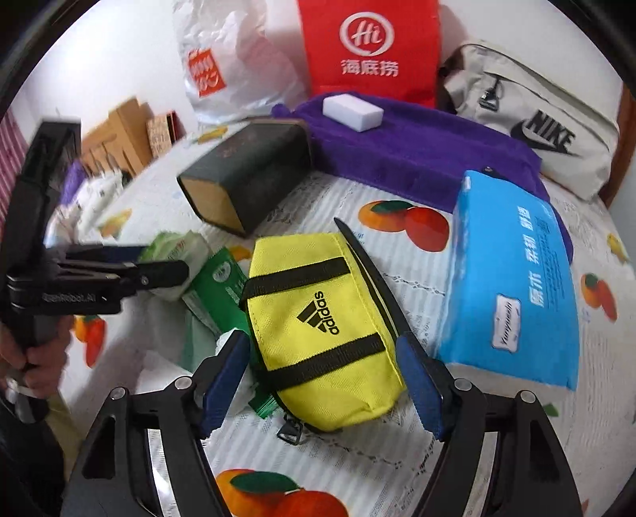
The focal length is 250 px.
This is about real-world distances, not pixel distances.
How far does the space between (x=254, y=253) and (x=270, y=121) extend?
17.3 centimetres

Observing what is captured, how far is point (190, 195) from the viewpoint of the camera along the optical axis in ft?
0.669

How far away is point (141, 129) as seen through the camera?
60.3 centimetres

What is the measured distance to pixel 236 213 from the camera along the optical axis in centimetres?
18.5

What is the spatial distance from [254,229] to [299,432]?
16.7cm

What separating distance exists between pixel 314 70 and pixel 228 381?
476 mm

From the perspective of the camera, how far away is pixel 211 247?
0.212 m

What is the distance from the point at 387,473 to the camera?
9.9 centimetres

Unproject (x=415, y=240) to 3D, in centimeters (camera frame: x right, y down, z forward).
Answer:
(7.7, -2.5, 19.3)

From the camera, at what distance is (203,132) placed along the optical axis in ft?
1.327

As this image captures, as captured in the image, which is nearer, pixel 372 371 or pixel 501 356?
pixel 501 356

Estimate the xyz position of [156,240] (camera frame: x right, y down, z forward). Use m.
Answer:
(-0.142, -0.025, 0.171)

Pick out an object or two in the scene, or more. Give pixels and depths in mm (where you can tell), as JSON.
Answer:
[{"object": "grey Nike bag", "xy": [536, 119]}, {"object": "purple towel", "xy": [417, 151], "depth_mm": 270}, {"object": "blue tissue pack", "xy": [512, 278], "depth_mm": 99}, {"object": "white block", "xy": [352, 111], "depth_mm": 291}]

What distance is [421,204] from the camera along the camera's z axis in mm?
218

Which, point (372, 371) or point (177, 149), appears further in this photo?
point (177, 149)

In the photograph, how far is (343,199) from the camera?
0.228 m

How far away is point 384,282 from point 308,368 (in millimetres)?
85

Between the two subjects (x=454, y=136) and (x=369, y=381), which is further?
(x=454, y=136)
